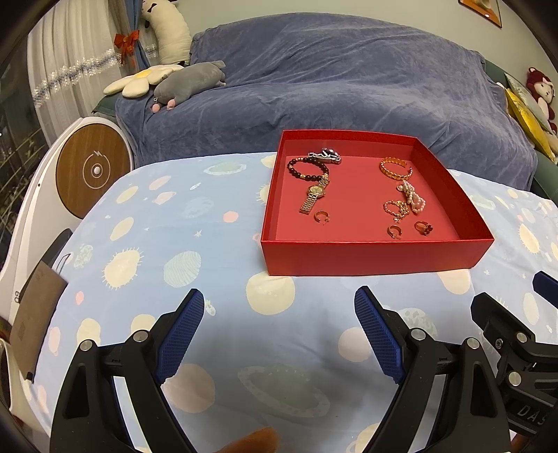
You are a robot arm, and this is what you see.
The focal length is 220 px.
Between the red tray at (370,256) and the bench at (167,223), what's the distance? Give it in cm.

25.2

Does the red tray at (370,256) lie beyond 40 centimetres of the camera? Yes or no?

no

Check whether the distance from the camera to the bench at (167,223) is below 19 centimetres. Yes or no?

no

Compute the depth of the spot at (219,71) in camera coordinates. Give it in cm.

93.7

